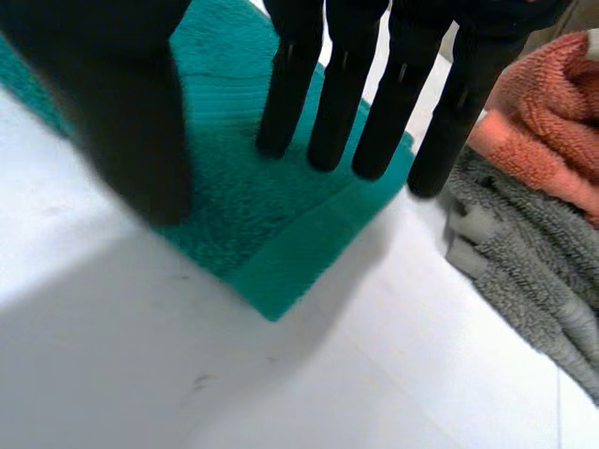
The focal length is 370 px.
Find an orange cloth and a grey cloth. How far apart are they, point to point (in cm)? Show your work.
Orange cloth: at (537, 135), depth ≈ 17.5 cm
Grey cloth: at (527, 248), depth ≈ 19.3 cm
Offset in the image plane ≈ 5.6 cm
Depth offset = 19.3 - 17.5 = 1.8 cm
Total distance = √(offset in the image plane² + depth offset²) = √(5.6² + 1.8²) = 5.9 cm
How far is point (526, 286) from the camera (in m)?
0.193
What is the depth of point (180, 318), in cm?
12.0
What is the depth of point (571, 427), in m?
0.177
